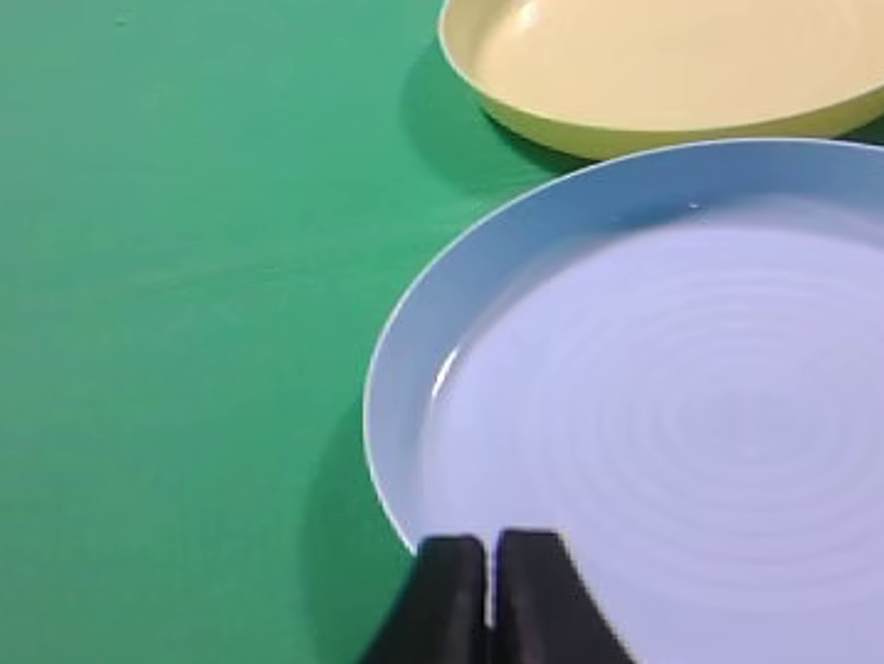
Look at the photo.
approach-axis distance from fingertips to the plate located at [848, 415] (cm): 18.2
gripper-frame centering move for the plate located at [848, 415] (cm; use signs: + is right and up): (9.4, -6.7)
